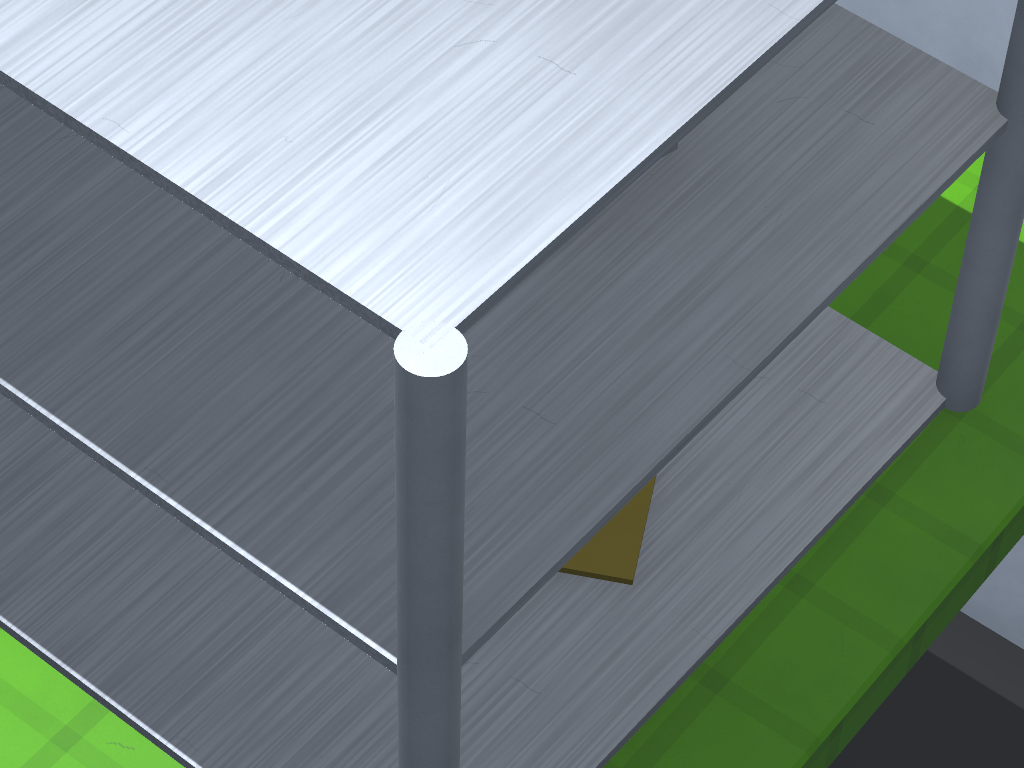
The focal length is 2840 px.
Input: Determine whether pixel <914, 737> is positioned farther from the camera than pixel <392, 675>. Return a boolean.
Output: True
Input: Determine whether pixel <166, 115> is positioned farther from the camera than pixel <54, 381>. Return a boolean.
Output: False
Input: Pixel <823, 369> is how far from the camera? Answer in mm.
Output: 1061 mm
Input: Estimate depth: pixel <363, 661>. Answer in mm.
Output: 971 mm
